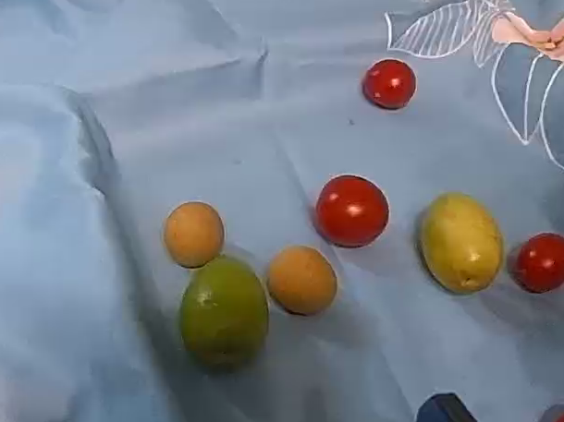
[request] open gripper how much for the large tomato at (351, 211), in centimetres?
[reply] 3.2 cm
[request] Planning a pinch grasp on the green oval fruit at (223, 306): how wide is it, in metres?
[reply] 0.032 m
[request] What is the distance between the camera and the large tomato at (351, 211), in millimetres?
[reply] 233 mm
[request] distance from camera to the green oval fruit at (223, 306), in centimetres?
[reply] 19.7 cm
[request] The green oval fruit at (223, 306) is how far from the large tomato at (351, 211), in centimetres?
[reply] 7.4 cm
